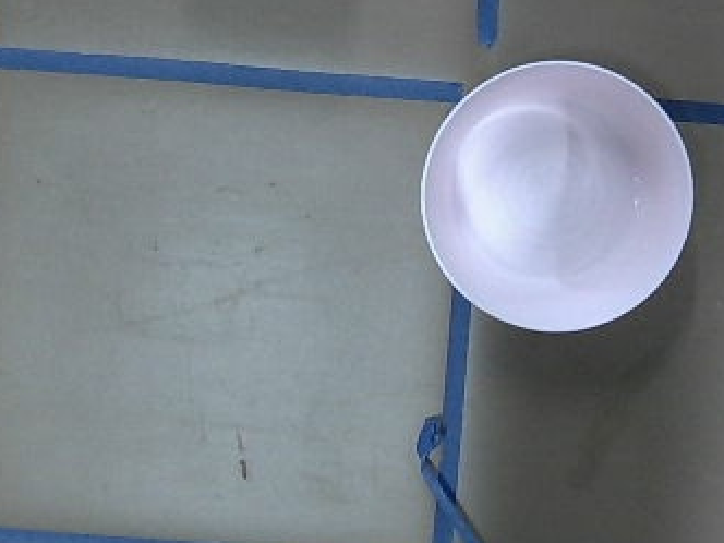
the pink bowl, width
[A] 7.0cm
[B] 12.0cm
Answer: B
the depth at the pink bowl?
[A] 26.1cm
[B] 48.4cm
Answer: B
